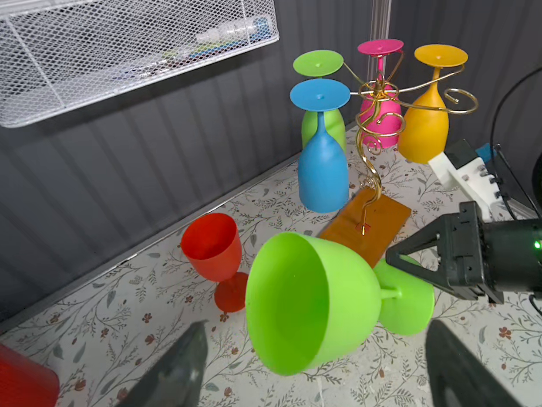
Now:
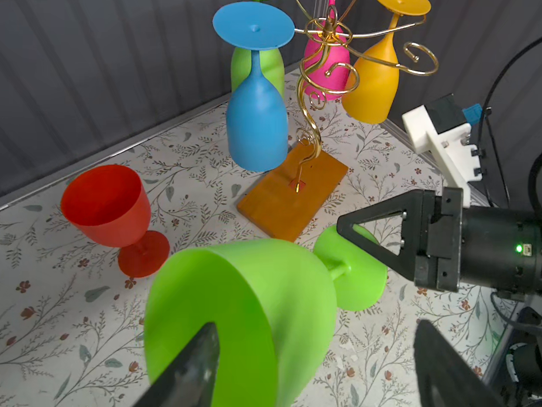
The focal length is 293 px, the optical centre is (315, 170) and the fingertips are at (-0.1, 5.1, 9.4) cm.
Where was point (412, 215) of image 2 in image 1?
[444, 235]
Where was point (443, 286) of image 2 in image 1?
[471, 279]
